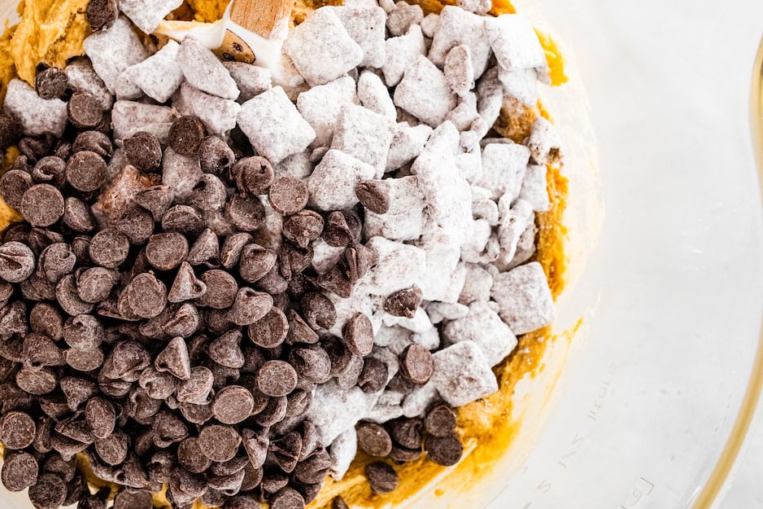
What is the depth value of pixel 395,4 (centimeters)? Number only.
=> 32.4
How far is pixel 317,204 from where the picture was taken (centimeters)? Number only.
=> 28.9
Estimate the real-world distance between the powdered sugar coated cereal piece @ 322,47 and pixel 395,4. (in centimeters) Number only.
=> 4.2
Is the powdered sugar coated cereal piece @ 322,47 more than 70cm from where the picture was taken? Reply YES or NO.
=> NO.
